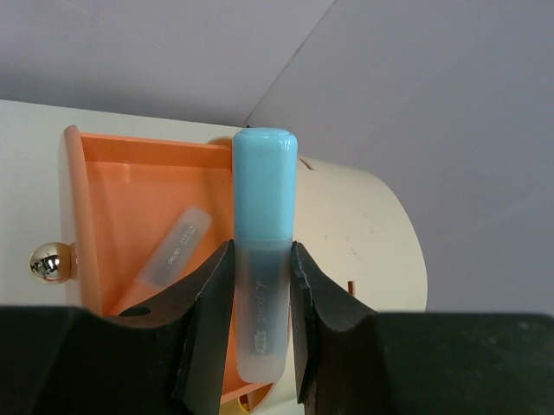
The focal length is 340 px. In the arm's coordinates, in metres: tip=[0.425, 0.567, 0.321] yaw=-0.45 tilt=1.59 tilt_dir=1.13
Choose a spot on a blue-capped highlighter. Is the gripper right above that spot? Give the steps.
Blue-capped highlighter: at (264, 151)
Where the gripper would land: (262, 250)
Gap right in the image ≈ -0.025 m
Gap up in the image ≈ 0.010 m
Image right, in the arm's axes = (cos(yaw), sin(yaw)) = (cos(-0.45), sin(-0.45)) = (0.900, -0.435)
Image up, in the arm's axes = (-sin(yaw), cos(yaw)) = (0.435, 0.900)
Move = gap right · image right + gap up · image up = -0.025 · (0.900, -0.435) + 0.010 · (0.435, 0.900) = (-0.018, 0.020) m
Goal = tip + move = (0.425, 0.567) + (-0.018, 0.020) = (0.407, 0.587) m
Length of the move = √((-0.018)² + 0.020²) = 0.027 m
Lined up (within 0.02 m)? 0.027 ≥ 0.02, so no
